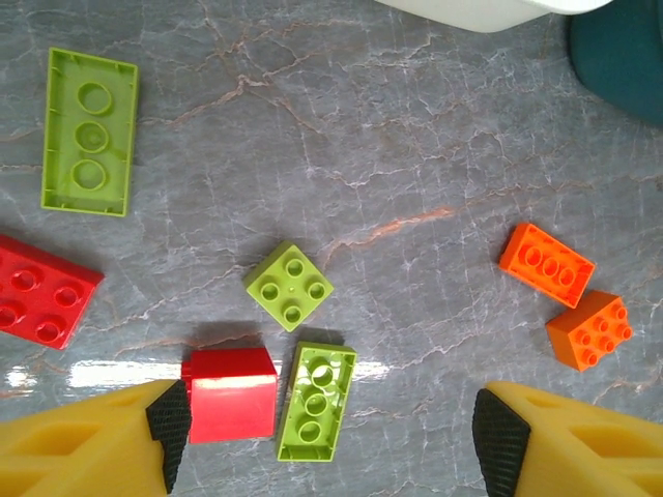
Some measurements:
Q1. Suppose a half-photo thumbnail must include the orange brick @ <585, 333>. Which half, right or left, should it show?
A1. right

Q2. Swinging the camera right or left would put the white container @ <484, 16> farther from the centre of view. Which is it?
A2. left

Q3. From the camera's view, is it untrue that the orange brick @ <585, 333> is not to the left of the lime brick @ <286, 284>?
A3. no

